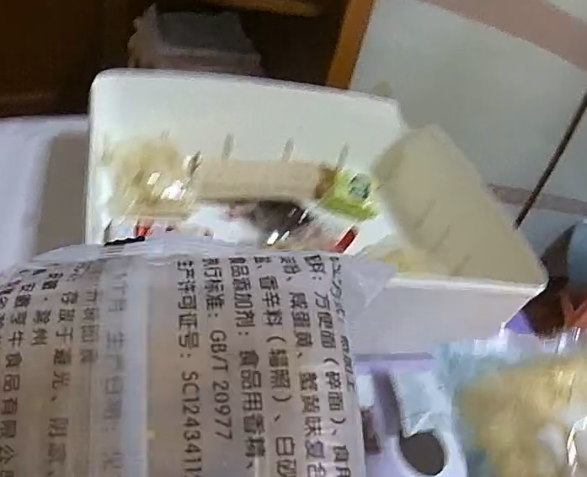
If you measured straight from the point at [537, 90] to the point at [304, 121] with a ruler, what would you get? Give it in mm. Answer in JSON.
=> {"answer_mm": 961}
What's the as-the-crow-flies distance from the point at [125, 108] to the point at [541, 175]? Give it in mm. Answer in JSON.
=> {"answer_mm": 1309}
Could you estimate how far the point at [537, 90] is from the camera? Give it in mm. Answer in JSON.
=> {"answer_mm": 1171}
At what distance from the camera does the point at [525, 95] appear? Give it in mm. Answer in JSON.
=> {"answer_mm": 1173}
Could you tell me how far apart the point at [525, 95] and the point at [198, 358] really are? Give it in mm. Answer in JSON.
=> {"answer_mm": 1308}
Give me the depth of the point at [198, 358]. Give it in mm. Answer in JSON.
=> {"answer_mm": 82}
